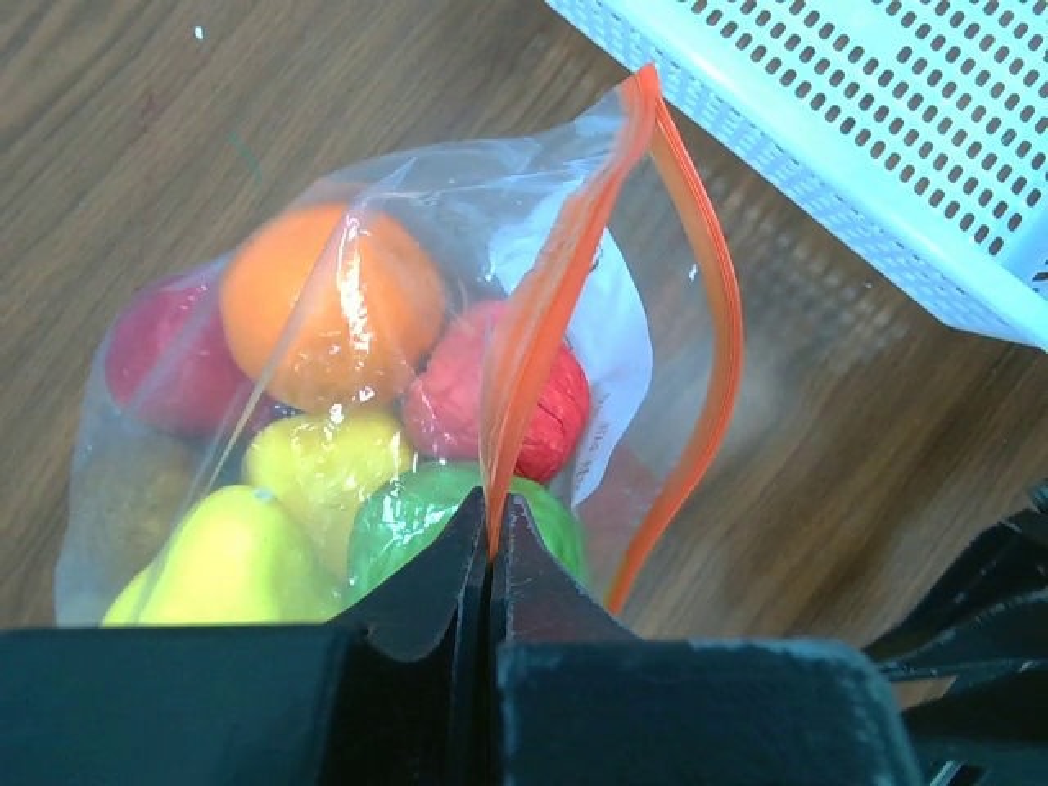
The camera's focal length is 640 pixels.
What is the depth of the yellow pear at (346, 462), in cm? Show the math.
Real size ≈ 4.4 cm
Edge pixels: (292, 514), (393, 418)
Size in pixels = √((393 − 292)² + (514 − 418)²) = 139 px
Depth = focal length × real size / size in pixels = 640 × 4.4 / 139 = 20.3 cm
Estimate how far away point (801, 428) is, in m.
0.313
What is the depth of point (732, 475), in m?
0.311
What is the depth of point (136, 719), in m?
0.031
